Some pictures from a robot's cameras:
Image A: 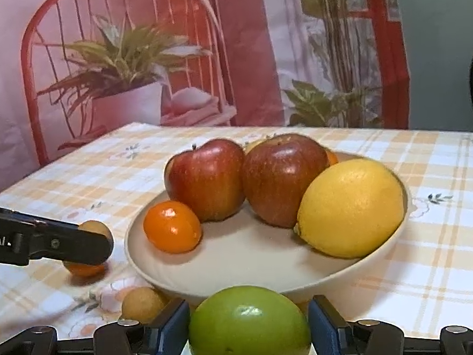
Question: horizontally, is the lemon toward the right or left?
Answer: right

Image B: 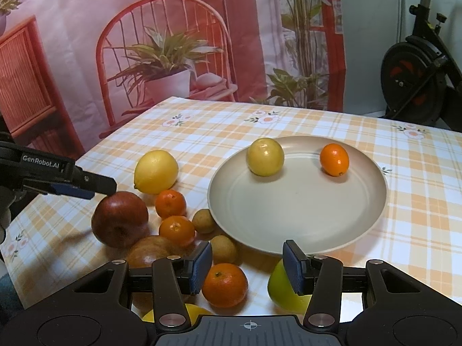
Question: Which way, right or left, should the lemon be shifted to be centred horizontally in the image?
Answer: right

